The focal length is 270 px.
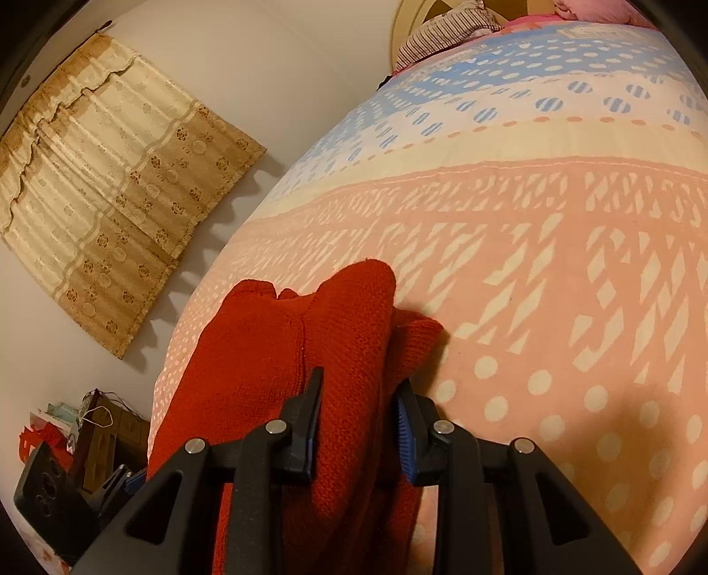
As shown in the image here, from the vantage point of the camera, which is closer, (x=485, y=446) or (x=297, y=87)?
(x=485, y=446)

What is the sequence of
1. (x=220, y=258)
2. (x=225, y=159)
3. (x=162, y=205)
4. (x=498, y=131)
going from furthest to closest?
1. (x=225, y=159)
2. (x=162, y=205)
3. (x=220, y=258)
4. (x=498, y=131)

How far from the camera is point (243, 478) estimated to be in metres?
0.054

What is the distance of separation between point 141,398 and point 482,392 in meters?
1.924

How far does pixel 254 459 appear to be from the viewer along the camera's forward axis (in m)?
0.061

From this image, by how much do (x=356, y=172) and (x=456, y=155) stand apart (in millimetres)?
161

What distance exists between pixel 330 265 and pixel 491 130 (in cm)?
19.6

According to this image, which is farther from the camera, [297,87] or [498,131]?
[297,87]

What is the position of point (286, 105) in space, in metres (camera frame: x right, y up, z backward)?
(-0.463, 1.345, -1.429)

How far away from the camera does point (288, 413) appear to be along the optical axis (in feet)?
0.280

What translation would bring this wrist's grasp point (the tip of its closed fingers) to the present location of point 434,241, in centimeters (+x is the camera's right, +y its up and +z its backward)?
(4.8, 7.6, -3.2)

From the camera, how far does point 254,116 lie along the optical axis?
133.4cm

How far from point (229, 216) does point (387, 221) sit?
1.521 metres

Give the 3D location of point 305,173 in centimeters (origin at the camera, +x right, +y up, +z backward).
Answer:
(-11.5, 29.9, -56.0)

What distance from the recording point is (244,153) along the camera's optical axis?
1.340m

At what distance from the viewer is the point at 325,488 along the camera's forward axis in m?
0.067

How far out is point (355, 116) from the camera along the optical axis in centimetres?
71.7

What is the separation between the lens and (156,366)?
1.320 metres

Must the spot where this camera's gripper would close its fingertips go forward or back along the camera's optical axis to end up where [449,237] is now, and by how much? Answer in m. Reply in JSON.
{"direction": "forward", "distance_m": 0.025}

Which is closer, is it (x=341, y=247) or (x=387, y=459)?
(x=387, y=459)

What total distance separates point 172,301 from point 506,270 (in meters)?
1.660

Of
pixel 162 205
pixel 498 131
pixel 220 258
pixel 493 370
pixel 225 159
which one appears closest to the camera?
pixel 493 370

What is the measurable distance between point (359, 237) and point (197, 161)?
1534 mm

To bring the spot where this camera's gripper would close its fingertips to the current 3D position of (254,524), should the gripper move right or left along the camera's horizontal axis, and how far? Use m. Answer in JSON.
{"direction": "left", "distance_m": 0.023}

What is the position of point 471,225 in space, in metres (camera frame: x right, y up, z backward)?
(0.069, 0.047, -0.147)

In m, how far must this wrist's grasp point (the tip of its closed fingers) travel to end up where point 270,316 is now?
0.075

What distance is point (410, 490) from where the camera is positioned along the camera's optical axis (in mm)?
84
